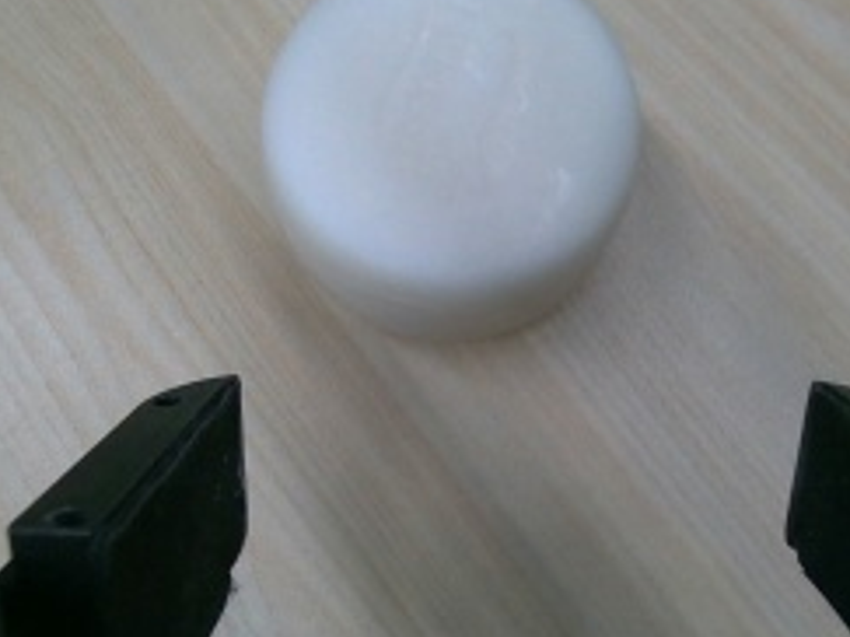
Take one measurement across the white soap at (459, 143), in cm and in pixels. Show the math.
Actual size ≈ 6.1 cm
Edge pixels: (264, 143), (638, 143)
Apparent size = 638 − 264 = 374 px
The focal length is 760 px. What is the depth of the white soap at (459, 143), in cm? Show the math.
Depth = focal length × actual size / apparent size = 760 × 6.1 / 374 = 12.4 cm
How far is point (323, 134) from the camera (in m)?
0.122
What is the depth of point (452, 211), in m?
0.119
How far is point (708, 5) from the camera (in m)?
0.167
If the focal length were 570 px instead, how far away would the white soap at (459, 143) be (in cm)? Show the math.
Depth = focal length × actual size / apparent size = 570 × 6.1 / 374 = 9.3 cm
